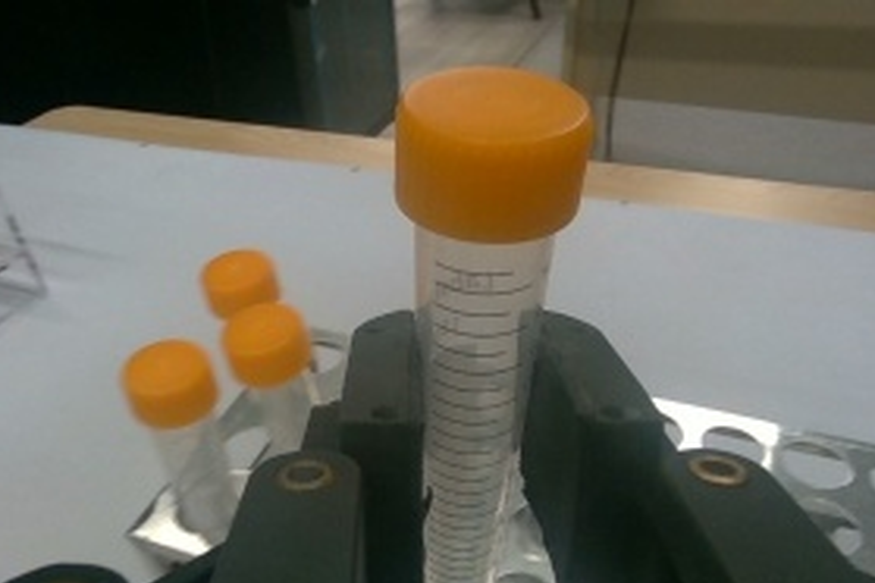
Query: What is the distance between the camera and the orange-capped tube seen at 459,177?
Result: 6.5 centimetres
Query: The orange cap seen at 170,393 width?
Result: 1.9 centimetres
